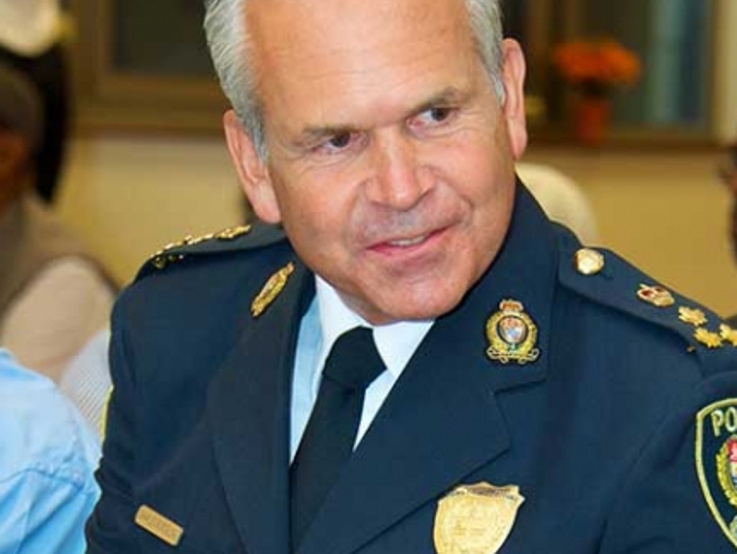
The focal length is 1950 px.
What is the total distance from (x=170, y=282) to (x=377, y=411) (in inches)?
12.6

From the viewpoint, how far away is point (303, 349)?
1.77 meters

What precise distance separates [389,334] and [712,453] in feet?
1.03

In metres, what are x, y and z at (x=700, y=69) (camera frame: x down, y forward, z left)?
(-0.77, 7.27, -1.24)

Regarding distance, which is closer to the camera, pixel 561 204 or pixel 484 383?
pixel 484 383

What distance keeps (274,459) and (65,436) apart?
1.34 feet

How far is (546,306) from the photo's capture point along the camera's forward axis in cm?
167

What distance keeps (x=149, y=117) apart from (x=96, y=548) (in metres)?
4.32

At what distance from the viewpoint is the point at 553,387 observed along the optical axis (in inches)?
64.2

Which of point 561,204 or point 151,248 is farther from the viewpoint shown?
point 151,248

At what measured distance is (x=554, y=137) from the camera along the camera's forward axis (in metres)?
6.84

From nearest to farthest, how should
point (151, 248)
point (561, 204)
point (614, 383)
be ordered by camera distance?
point (614, 383) → point (561, 204) → point (151, 248)

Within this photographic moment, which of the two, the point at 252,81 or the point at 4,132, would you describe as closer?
the point at 252,81

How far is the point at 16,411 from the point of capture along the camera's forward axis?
6.61ft

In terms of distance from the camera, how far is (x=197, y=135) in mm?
6113

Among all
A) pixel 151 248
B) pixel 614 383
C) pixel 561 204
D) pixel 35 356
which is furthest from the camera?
pixel 151 248

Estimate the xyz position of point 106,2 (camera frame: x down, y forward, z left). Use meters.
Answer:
(-0.84, 6.01, 0.80)

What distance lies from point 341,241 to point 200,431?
232 mm

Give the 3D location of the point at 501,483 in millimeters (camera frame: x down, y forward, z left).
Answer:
(170, 1597, -110)

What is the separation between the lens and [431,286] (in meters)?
1.64

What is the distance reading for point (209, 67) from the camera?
6132 millimetres

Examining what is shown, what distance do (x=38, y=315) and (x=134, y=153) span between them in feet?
8.47

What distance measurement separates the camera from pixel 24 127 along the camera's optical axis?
13.2 feet
